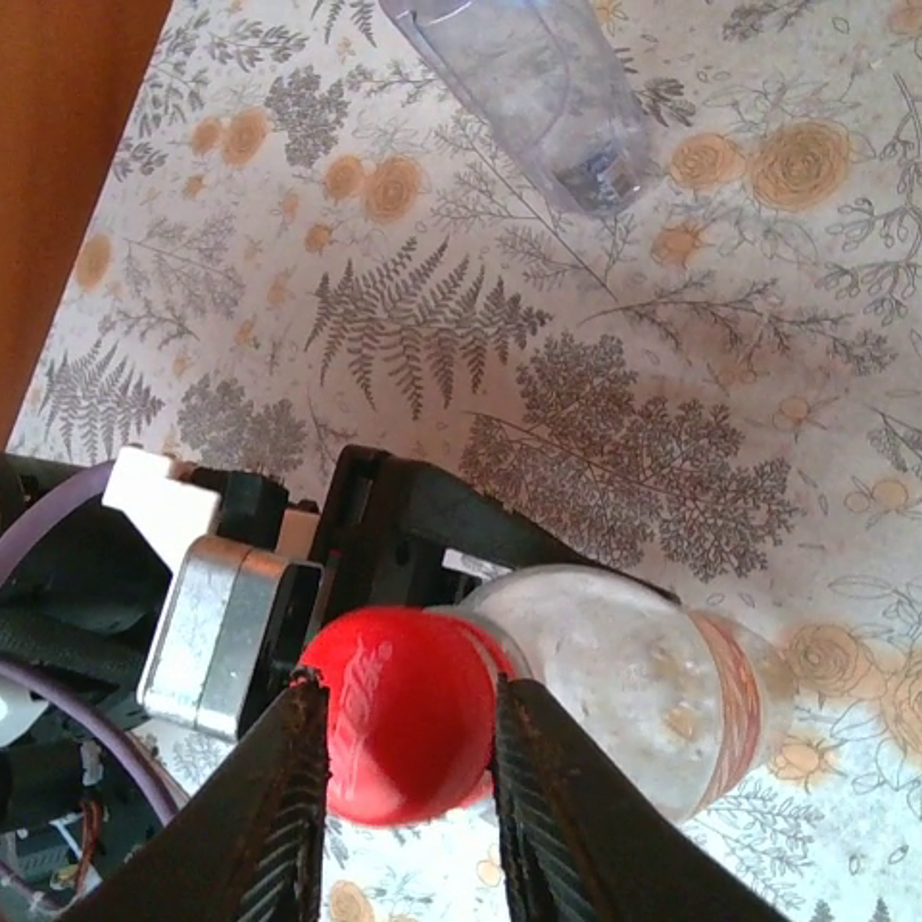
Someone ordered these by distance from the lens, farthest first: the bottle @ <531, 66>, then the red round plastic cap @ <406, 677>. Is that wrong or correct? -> correct
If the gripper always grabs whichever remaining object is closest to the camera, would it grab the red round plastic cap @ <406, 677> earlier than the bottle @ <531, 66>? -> yes
